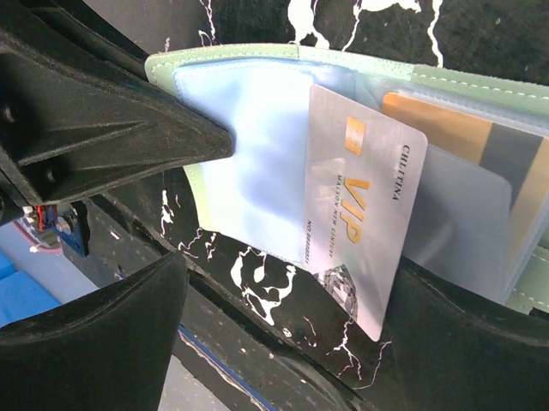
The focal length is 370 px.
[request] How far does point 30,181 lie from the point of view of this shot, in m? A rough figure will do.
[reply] ~0.14 m
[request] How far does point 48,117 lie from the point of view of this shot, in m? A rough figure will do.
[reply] ~0.14 m
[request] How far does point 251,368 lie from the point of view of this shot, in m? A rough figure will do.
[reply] ~0.28 m
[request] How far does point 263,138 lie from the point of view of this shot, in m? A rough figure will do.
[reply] ~0.15 m
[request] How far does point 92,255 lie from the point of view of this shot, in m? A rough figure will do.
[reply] ~0.37 m
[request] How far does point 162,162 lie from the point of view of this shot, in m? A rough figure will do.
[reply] ~0.16 m
